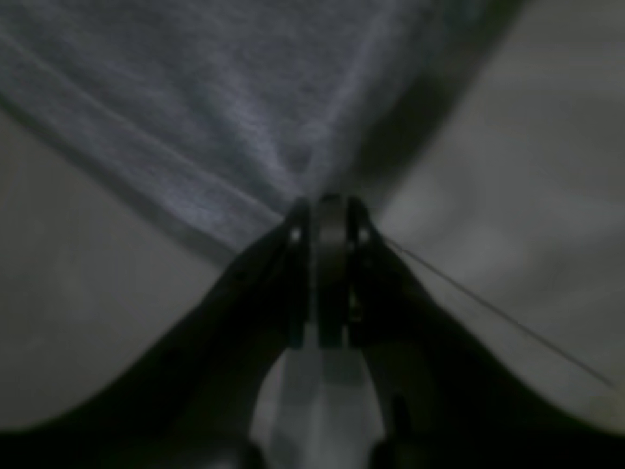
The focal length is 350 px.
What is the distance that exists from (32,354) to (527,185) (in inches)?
8.65

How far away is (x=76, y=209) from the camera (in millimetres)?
150

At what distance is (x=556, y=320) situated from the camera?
0.112m

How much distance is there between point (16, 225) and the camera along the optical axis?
6.20 inches

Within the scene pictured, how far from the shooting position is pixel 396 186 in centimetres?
11.8

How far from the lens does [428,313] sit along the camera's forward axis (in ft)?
0.223

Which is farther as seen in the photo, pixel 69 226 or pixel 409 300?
pixel 69 226

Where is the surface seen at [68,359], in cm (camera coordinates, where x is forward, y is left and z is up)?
(16.4, 11.1, -5.7)

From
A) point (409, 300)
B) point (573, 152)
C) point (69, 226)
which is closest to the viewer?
point (409, 300)

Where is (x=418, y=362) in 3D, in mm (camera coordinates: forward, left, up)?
(62, -19, -23)

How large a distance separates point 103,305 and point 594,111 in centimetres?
19.2

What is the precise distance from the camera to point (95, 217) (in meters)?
0.148

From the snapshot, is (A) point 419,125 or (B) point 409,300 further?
(A) point 419,125

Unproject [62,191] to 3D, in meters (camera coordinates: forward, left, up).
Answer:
(0.150, 0.103, 0.018)

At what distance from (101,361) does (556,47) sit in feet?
0.680

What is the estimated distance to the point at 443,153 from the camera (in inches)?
4.44

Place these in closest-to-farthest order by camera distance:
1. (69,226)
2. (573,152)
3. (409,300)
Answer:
(409,300)
(573,152)
(69,226)

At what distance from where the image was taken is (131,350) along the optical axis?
15.4 centimetres

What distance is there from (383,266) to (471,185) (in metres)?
0.052

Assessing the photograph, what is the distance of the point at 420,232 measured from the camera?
0.118m

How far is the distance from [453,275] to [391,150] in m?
0.047

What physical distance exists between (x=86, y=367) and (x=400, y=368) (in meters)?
0.155

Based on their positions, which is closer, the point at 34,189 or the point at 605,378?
the point at 605,378
